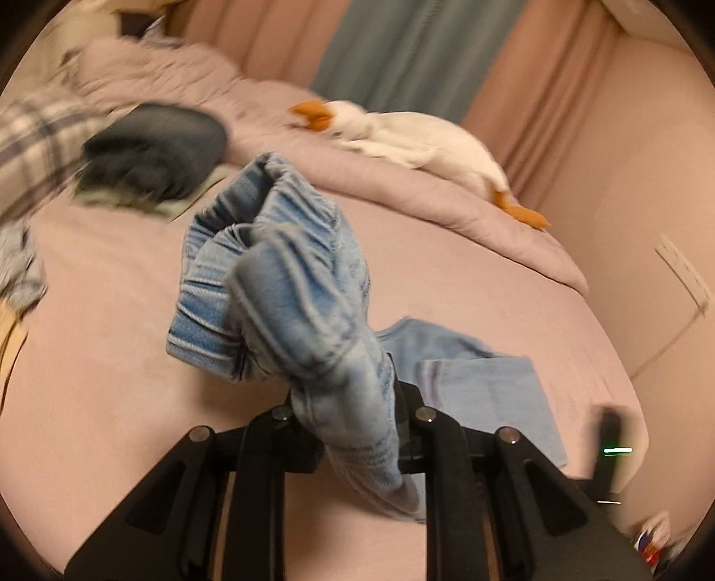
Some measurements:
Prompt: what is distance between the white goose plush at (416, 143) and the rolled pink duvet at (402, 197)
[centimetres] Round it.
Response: It comes to 25 cm.

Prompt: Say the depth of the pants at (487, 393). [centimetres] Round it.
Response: It's 29 cm away.

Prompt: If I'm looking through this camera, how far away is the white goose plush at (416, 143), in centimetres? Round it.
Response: 67 cm.

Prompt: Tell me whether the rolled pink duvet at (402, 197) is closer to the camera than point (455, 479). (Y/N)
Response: N

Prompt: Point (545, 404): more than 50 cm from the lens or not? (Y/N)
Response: N

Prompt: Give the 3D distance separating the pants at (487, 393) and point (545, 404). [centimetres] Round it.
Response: approx 13 cm

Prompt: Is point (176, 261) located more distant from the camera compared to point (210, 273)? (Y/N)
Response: Y

